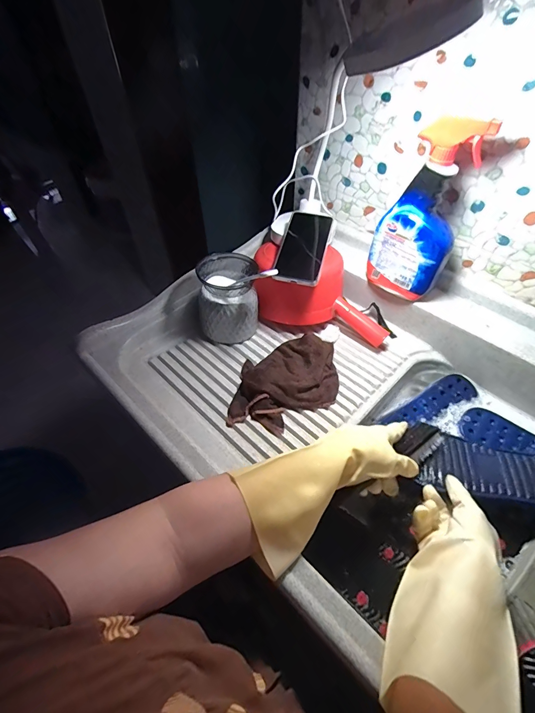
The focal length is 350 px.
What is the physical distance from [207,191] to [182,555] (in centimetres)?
142.7

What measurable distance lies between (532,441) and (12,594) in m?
0.661

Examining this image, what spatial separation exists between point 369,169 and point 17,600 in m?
0.710

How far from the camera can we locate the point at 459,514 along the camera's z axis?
0.399m

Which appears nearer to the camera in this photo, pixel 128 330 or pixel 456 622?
pixel 456 622

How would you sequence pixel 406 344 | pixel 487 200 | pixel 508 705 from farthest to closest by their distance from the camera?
pixel 406 344, pixel 487 200, pixel 508 705

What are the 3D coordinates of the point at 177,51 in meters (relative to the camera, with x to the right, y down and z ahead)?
(-0.260, -0.880, 1.004)

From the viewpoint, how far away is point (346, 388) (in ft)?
1.848

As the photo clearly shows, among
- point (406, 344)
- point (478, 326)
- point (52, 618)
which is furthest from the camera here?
point (406, 344)

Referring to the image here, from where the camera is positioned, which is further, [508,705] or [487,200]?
[487,200]

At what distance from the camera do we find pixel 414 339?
0.648m

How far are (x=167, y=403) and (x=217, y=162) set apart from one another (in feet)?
3.892

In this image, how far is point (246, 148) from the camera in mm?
1427

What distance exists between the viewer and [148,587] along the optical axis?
28.2 cm

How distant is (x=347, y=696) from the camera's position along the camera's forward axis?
419 mm

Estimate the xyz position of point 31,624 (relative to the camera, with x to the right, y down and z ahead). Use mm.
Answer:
(-136, 155, 202)

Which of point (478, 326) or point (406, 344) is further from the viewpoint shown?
point (406, 344)

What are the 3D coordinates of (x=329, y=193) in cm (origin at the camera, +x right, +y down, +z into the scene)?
(12.6, -32.8, 70.1)

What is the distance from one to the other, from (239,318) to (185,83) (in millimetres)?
1031

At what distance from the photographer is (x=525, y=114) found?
1.432 feet

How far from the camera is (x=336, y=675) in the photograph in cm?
44.3

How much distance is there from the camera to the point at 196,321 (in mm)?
619

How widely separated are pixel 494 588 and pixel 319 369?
334mm
